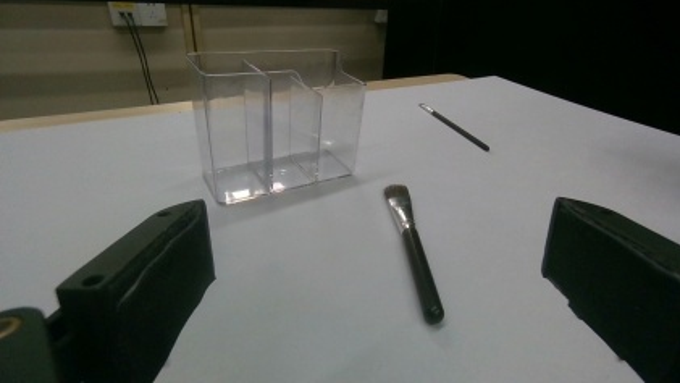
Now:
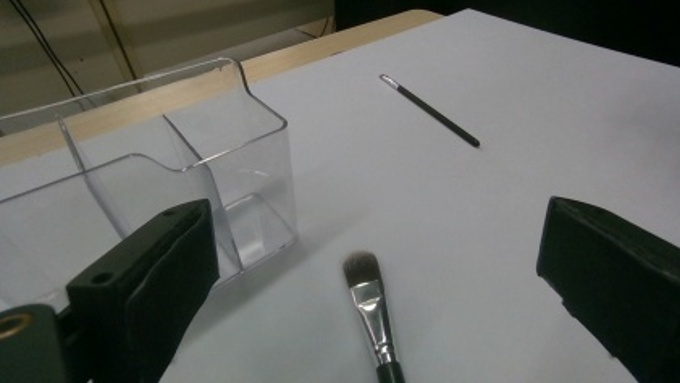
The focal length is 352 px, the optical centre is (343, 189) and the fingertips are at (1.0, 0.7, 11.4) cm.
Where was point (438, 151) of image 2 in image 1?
[458, 149]
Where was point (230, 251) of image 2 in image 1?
[309, 171]
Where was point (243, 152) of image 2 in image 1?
[333, 94]
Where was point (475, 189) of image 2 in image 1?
[483, 171]
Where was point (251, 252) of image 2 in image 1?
[322, 175]
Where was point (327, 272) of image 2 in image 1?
[372, 192]
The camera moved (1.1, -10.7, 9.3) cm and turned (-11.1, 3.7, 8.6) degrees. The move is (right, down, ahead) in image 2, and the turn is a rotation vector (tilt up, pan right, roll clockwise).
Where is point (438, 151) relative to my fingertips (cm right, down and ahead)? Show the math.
Same point in image 1: (458, 149)
Lens distortion: small
Corrected for the turn = (458, 149) rotated by (11.1, -3.7, -8.6) degrees = (425, 63)
Shift in y = 63 - 151 = -88 px
Pixels from centre = 63 - 189 = -126 px
Depth = (focal length * move down - pixels from centre * move ahead) / shift = (352 * (-10.7) - (-126) * 9.3) / (-88) = (-3766.4 - (-1171.8)) / (-88) = -2594.6 / (-88) = 29.5 cm
Right of the camera = (x - centre x) * depth / focal length = (438 - 343) * 29.5 / 352 = 8.0 cm
Down from the camera = (y - centre y) * depth / focal length = (151 - 189) * 29.5 / 352 = -3.2 cm
From the fingertips = (right, down, depth) - fingertips = (8.0, -3.2, 29.5) - (1.0, 0.7, 11.4) = (7.0, -3.9, 18.1) cm
If I closed now, would that point be between the fingertips? no
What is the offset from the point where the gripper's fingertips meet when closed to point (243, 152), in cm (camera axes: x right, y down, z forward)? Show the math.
Same point in image 1: (333, 94)
Lens distortion: small
Corrected for the turn = (333, 94) rotated by (11.1, -3.7, -8.6) degrees = (288, 20)
Shift in y = 20 - 152 = -132 px
Pixels from centre = 20 - 189 = -169 px
Depth = (focal length * move down - pixels from centre * move ahead) / shift = (352 * (-10.7) - (-169) * 9.3) / (-132) = (-3766.4 - (-1571.7)) / (-132) = -2194.7 / (-132) = 16.6 cm
Right of the camera = (x - centre x) * depth / focal length = (243 - 343) * 16.6 / 352 = -4.7 cm
Down from the camera = (y - centre y) * depth / focal length = (152 - 189) * 16.6 / 352 = -1.7 cm
From the fingertips = (right, down, depth) - fingertips = (-4.7, -1.7, 16.6) - (1.0, 0.7, 11.4) = (-5.7, -2.4, 5.2) cm
If I closed now, would that point be between the fingertips? no
